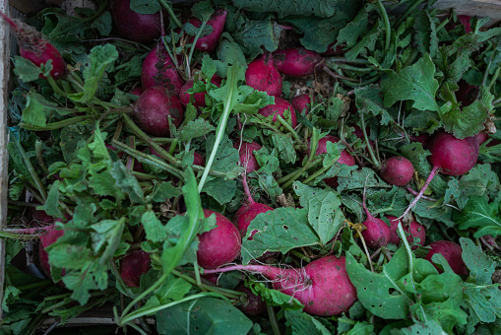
Find the depth of the radish near column 310, row 284. In cm, please. Answer in a sentence.
=> The distance between the camera and the radish near column 310, row 284 comes out to 27.8 centimeters.
For this image, determine the depth of the green leaf near column 279, row 233. In cm, please. Answer in a sentence.
=> Looking through the camera, the green leaf near column 279, row 233 is about 27.8 centimeters away.
Under 20 centimeters from the camera, point column 144, row 111? Write 1 for yes and 0 for no.
=> 0
